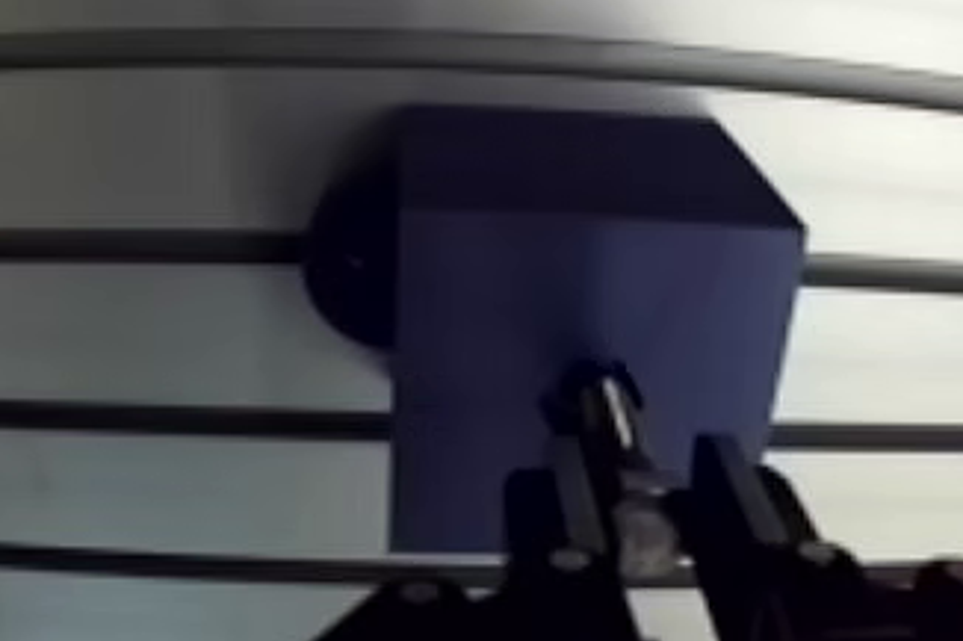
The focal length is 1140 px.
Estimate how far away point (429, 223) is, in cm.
19.6
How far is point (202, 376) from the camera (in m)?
0.290
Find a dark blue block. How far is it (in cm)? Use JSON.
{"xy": [598, 246], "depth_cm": 19.8}
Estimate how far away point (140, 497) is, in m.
0.309
